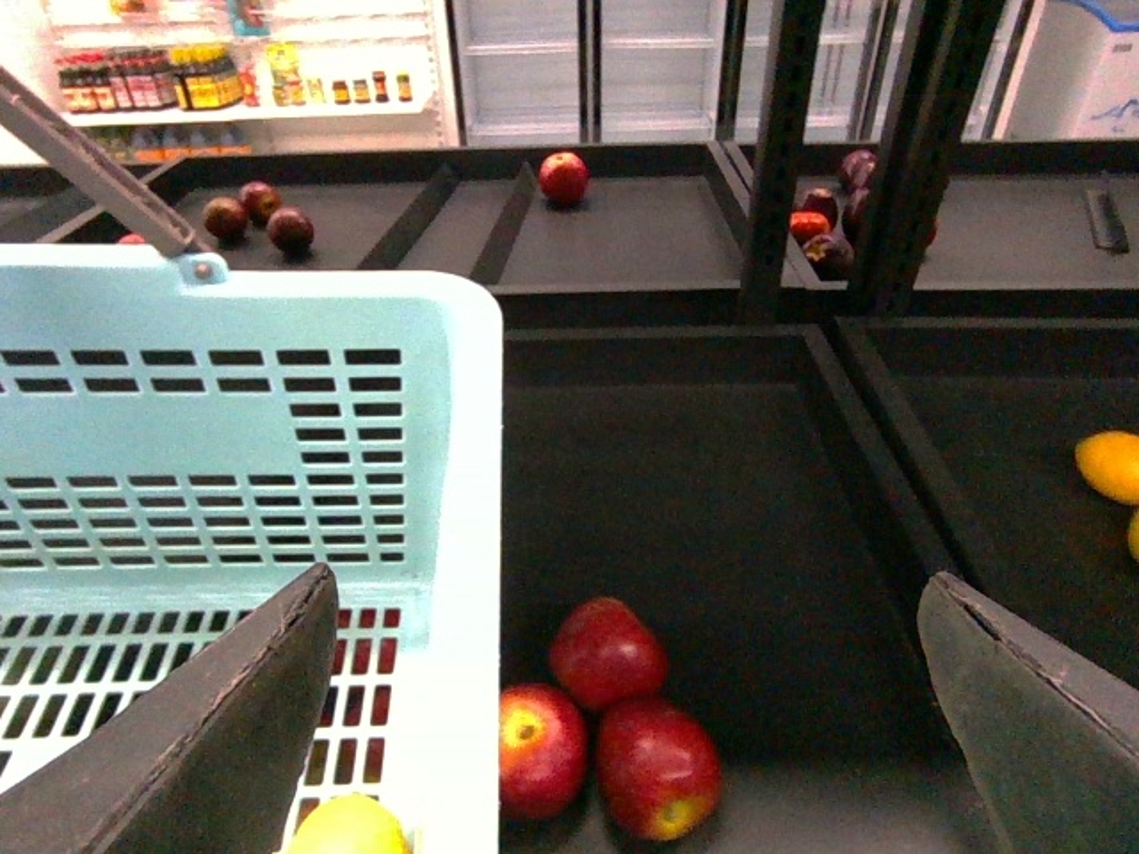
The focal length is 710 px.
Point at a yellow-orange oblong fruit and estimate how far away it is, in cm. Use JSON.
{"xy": [1107, 467], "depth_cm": 68.6}
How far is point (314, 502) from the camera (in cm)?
36.6
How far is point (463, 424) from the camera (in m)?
0.243
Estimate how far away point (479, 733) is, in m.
0.173
